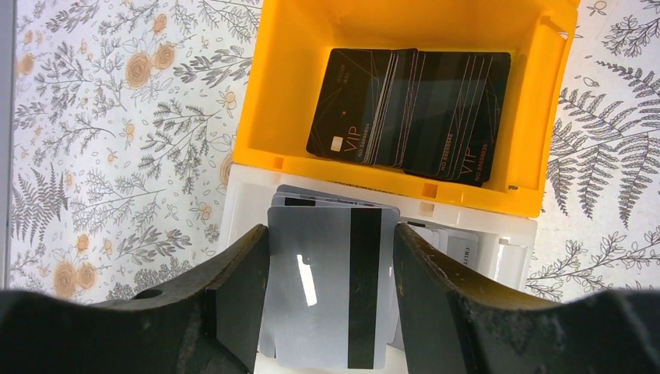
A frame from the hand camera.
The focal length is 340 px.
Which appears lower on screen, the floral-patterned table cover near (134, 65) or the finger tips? The finger tips
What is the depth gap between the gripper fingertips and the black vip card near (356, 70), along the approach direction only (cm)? 15.3 cm
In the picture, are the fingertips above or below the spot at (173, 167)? Below
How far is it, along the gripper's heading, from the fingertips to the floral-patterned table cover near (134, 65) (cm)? 26.2 cm
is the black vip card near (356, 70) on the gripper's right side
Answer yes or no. Yes
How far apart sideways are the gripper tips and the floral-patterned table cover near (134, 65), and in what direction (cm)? Left: 22.1 cm
